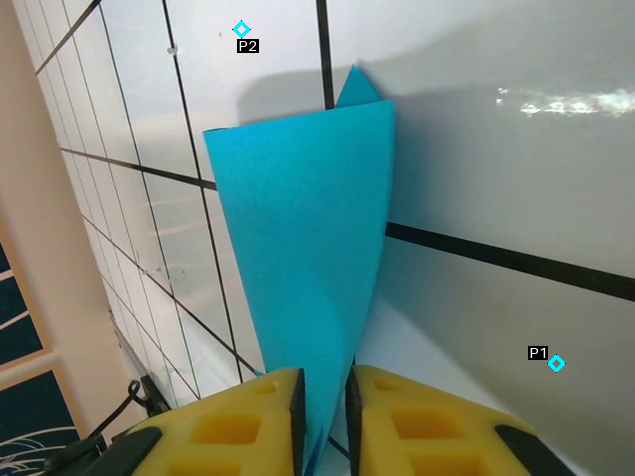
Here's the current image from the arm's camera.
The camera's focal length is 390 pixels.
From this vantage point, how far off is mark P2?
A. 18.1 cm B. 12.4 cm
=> B
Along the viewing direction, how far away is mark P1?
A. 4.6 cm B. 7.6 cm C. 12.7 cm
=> B
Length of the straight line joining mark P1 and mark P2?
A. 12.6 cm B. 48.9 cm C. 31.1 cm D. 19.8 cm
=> A
